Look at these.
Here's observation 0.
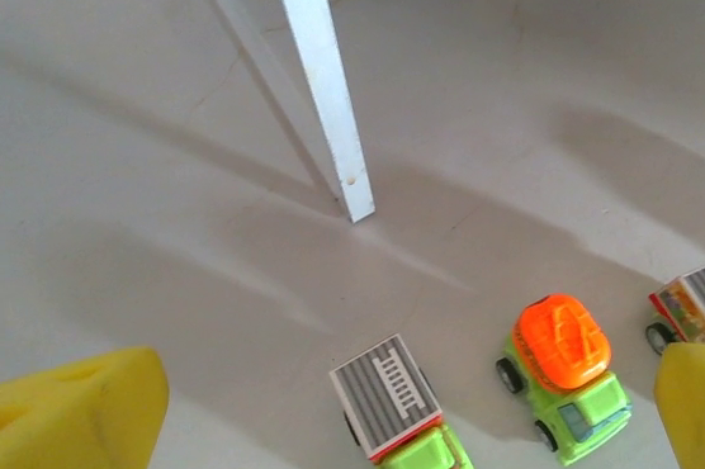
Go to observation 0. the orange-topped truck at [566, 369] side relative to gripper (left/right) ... right
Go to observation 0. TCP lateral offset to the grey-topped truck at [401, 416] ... 0.2 cm left
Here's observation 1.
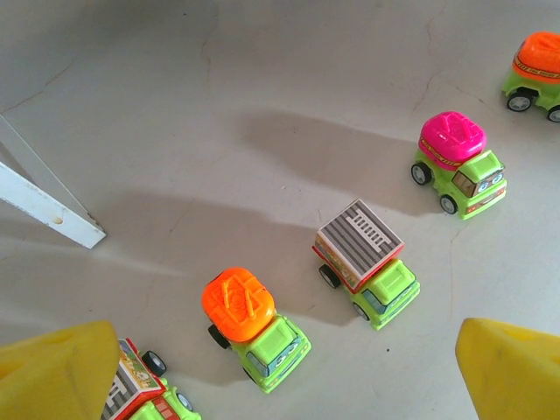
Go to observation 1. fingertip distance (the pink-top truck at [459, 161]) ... 12.9 cm
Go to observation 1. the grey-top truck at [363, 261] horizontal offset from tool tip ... 3.3 cm right
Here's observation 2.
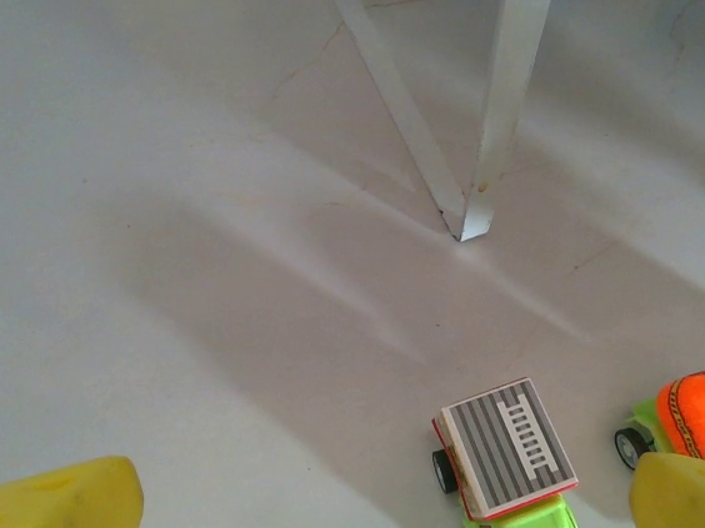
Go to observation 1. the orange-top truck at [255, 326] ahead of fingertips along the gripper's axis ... 3.4 cm
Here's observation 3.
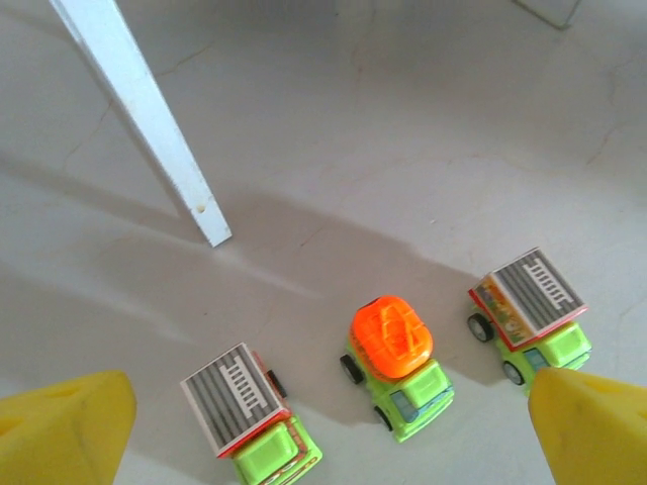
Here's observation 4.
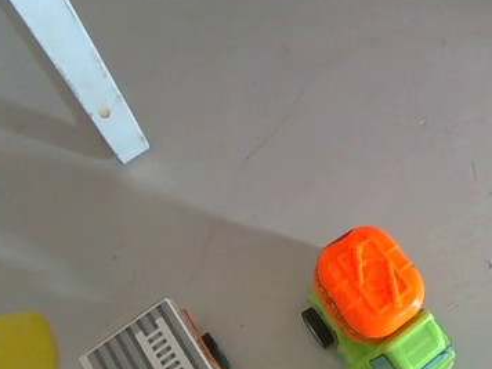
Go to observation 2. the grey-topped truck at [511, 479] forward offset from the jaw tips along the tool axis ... 2.1 cm
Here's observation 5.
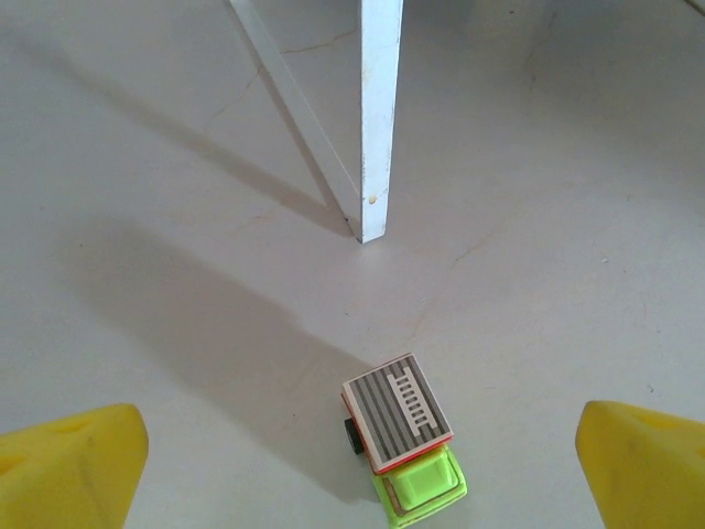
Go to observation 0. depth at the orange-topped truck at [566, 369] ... 15.7 cm
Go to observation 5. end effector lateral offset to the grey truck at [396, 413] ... 1.2 cm right
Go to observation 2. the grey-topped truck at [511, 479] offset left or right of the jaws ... 3.2 cm right
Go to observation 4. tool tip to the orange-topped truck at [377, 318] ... 5.4 cm
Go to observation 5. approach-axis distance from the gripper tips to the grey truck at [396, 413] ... 3.2 cm
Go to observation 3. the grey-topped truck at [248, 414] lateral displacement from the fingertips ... 2.7 cm left
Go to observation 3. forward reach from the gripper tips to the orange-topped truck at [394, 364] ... 3.9 cm
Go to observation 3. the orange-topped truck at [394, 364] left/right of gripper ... right
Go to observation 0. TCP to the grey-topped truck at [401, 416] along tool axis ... 3.6 cm
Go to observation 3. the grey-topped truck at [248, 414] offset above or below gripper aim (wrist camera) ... 3.8 cm down
